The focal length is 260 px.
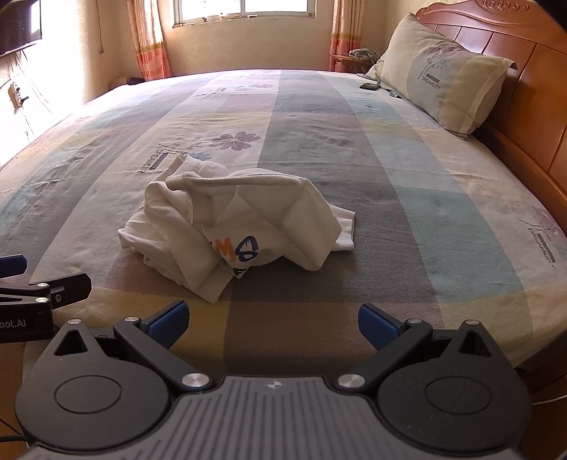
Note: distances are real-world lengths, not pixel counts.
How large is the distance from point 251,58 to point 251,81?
1.428 m

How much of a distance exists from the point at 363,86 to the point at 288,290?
1.165 m

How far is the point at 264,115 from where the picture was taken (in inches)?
25.59

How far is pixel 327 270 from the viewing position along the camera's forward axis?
293 millimetres

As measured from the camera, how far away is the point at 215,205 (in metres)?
0.233

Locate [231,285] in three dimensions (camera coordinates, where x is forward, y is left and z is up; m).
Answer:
(0.280, 0.047, -0.046)

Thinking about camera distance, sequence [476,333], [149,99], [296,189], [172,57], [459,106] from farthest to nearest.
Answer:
[172,57] > [149,99] > [459,106] > [296,189] > [476,333]

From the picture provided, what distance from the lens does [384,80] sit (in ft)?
3.303

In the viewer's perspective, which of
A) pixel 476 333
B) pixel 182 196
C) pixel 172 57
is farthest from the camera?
pixel 172 57

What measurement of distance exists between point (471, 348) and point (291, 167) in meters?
0.418

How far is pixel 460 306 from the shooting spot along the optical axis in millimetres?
248

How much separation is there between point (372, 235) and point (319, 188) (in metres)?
0.120

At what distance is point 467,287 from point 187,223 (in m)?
0.341

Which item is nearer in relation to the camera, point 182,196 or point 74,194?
point 182,196

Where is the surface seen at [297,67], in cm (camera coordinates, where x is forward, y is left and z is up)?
(208.4, -21.5, 165.3)

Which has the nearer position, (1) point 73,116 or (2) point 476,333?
(2) point 476,333

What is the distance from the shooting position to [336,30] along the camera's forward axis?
1.722 meters

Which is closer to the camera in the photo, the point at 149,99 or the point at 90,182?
the point at 90,182

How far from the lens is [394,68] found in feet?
2.799

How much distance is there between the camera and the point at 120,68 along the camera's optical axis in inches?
78.32

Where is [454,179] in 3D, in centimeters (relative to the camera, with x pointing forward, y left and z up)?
(44.1, -37.0, 13.0)

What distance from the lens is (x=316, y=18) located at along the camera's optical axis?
5.697ft

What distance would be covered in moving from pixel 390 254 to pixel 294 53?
2.449 metres
